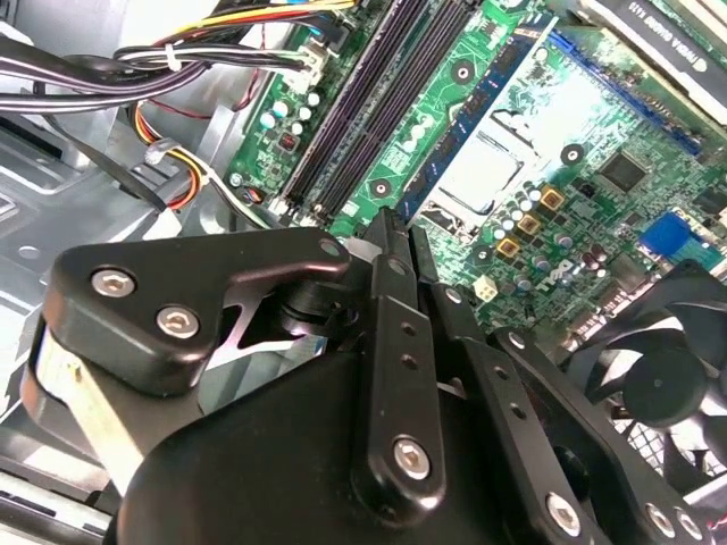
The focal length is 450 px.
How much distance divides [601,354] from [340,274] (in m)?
0.186

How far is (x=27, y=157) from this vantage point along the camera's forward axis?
0.259 metres

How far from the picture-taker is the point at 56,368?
0.249 ft

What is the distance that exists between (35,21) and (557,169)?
302 mm

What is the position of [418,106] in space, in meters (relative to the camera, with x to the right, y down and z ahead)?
(0.030, -0.086, 0.237)

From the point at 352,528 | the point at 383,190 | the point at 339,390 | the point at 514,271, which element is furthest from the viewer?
the point at 514,271

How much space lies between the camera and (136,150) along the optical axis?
0.797 feet

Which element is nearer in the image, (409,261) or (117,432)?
(117,432)

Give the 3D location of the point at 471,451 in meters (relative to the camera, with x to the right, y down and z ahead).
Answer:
(0.020, 0.033, 0.081)

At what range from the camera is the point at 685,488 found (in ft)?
0.562

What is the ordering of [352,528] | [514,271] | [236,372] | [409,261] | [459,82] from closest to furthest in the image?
[352,528]
[409,261]
[459,82]
[514,271]
[236,372]

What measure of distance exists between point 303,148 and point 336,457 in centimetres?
20.5

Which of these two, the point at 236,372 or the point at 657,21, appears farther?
the point at 236,372

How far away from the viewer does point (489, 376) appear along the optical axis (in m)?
0.093

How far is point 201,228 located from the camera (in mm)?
295

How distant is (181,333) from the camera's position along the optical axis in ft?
0.237

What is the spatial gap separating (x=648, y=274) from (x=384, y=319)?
0.777ft

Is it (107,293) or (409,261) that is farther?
(409,261)

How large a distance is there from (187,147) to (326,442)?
0.246 metres

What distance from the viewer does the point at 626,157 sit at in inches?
9.44

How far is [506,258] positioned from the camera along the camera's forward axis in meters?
0.277

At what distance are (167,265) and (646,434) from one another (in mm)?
212

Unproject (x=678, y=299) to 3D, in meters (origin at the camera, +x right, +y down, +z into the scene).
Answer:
(0.149, 0.014, 0.210)
